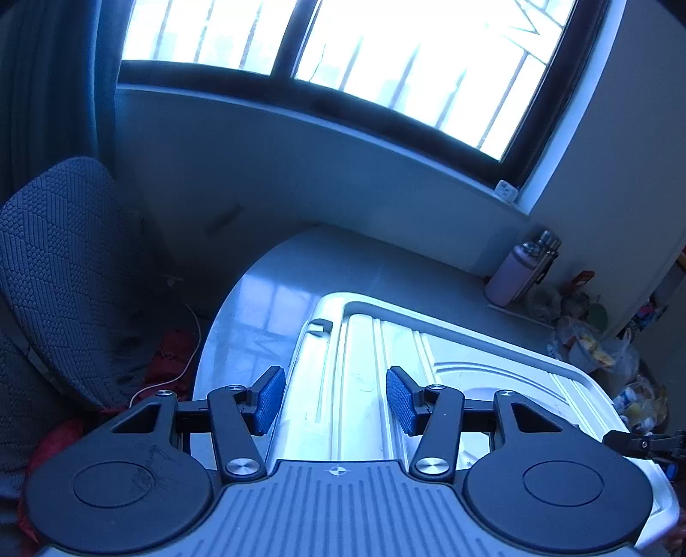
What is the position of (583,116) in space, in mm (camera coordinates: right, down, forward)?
(612, -455, 545)

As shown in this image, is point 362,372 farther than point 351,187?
No

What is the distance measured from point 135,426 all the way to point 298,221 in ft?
2.475

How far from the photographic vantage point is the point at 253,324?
483 millimetres

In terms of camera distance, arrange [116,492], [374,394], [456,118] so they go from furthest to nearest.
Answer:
[456,118], [374,394], [116,492]

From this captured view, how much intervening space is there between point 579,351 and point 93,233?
1.209 meters

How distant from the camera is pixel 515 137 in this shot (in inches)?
29.05

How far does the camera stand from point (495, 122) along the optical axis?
0.760 m

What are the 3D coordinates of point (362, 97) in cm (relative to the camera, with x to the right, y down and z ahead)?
(5.4, -51.9, 73.0)

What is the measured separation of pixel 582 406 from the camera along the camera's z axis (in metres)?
0.198

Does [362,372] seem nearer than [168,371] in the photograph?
Yes

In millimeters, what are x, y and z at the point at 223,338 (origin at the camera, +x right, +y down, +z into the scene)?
(-171, 62, 443)

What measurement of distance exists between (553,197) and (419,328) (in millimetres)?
765

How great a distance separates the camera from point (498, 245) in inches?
31.85

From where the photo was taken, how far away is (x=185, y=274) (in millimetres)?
909

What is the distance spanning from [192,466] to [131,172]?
899mm

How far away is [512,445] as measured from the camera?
0.215 feet

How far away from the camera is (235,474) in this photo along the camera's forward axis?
0.201 feet

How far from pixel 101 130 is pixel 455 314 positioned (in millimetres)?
964

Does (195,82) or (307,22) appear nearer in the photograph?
(307,22)

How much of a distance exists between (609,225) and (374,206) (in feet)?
2.459

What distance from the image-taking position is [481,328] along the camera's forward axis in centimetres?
69.3

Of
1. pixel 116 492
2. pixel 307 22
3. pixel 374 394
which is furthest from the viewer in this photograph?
pixel 307 22
